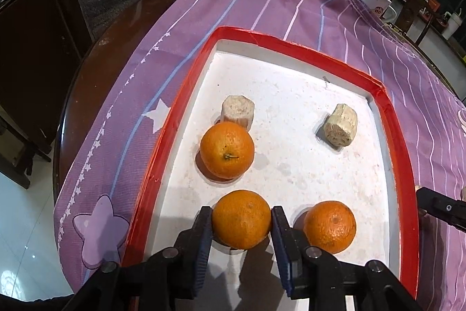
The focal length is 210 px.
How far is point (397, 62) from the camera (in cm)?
31.5
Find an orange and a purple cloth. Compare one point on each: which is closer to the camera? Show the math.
Orange: pixel (242, 216), depth ~ 10.4 cm
Purple cloth: pixel (290, 3), depth ~ 24.2 cm
Compare the depths: 10.4 < 24.2
Closer: orange
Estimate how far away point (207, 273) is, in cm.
11.4
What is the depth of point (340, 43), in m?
0.242
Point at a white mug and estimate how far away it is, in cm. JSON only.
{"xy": [379, 4], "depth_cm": 28.8}
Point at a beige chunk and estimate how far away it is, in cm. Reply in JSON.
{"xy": [341, 127], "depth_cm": 15.4}
